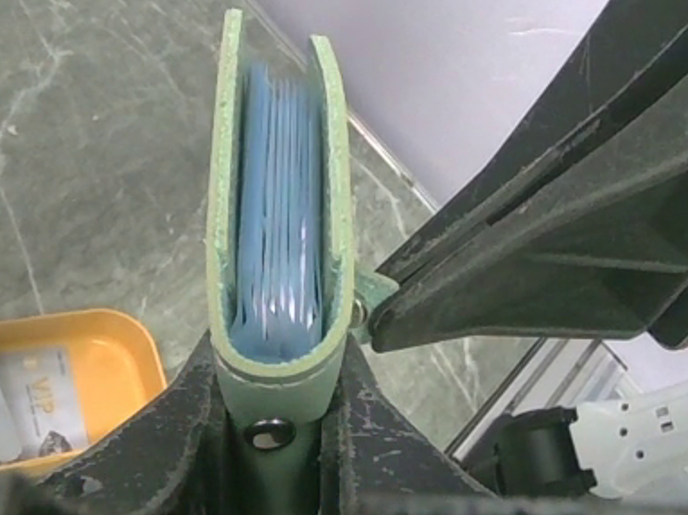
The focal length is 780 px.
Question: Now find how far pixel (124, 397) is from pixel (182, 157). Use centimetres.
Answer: Looks like 25.0 cm.

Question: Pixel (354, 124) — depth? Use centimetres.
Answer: That's 88.0 cm.

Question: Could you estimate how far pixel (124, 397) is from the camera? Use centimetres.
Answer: Around 57.6 cm.

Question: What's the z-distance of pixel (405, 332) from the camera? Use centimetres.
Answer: About 16.4 cm.

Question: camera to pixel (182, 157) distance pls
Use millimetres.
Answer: Roughly 727 mm.

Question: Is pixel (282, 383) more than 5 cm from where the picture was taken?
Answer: yes

